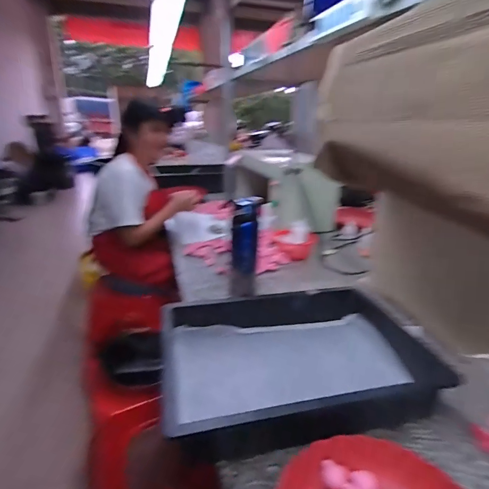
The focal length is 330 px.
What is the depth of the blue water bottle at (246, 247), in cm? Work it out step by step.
Edges: (249, 197), (240, 297)
Actual span ≈ 25.4 cm
Span in pixels = sqrt((249 - 240)^2 + (297 - 197)^2) = 100 px
Distance from the camera = focal length * actual span / span in pixels = 330 * 25.4 / 100 = 83.8 cm
